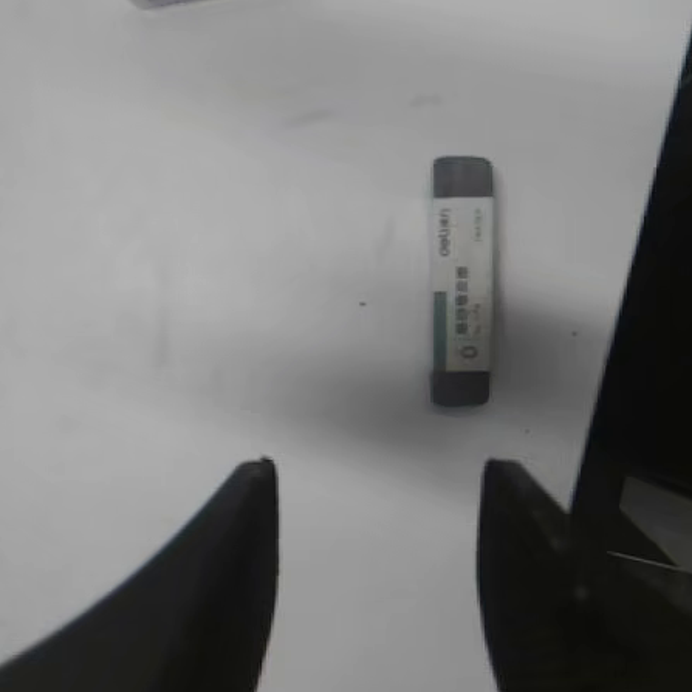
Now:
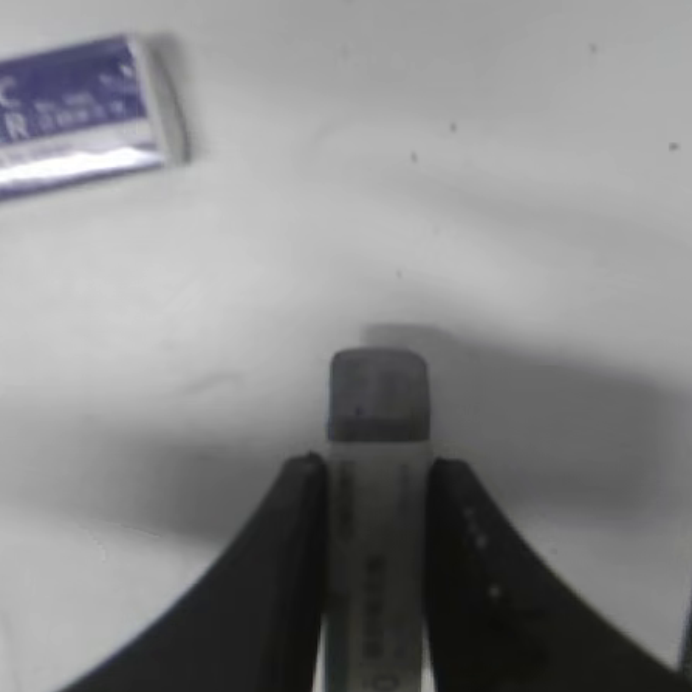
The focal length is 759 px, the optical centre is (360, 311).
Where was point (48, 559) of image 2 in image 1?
[204, 215]
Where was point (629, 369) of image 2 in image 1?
[585, 104]
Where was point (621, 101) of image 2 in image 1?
out of view
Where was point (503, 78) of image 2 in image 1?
out of view
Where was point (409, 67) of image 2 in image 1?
out of view
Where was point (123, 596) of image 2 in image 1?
[248, 244]
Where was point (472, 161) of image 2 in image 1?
out of view
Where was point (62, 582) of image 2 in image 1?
[211, 231]
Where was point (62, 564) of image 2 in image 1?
[212, 219]
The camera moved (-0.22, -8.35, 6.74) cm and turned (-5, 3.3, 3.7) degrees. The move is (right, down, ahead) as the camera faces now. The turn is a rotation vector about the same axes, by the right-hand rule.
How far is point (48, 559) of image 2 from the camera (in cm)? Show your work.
Same point in image 1: (204, 215)
Lens distortion: small
With the camera's turn undone = (204, 215) rotated by (5, -3.3, -3.7) degrees = (147, 157)
Shift in y = 157 - 559 = -402 px
Pixels from centre = 157 - 311 = -154 px
Depth = (focal length × move down - pixels from centre × move ahead) / shift = (759 × (-8.35) - (-154) × 6.74) / (-402) = (-6337.65 - (-1037.96)) / (-402) = -5299.69 / (-402) = 13.2 cm
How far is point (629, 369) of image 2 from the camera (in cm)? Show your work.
Same point in image 1: (585, 104)
Lens distortion: small
With the camera's turn undone = (585, 104) rotated by (5, -3.3, -3.7) degrees = (528, 22)
Shift in y = 22 - 369 = -347 px
Pixels from centre = 22 - 311 = -289 px
Depth = (focal length × move down - pixels from centre × move ahead) / shift = (759 × (-8.35) - (-289) × 6.74) / (-347) = (-6337.65 - (-1947.86)) / (-347) = -4389.79 / (-347) = 12.7 cm
